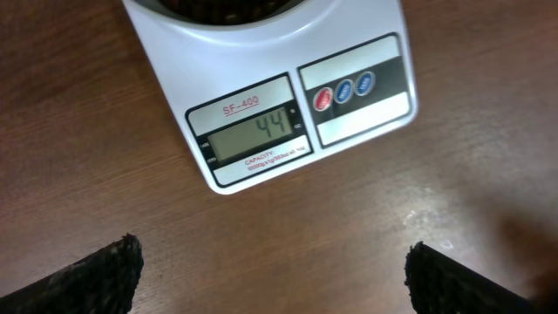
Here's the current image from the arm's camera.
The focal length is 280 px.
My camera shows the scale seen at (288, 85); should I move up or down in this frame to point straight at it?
Move the hand up.
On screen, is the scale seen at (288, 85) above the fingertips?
Yes.
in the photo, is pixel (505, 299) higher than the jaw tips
No.
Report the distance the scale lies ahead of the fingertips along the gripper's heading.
Around 4.2 inches to go.
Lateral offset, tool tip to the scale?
Just about 0.2 inches right.
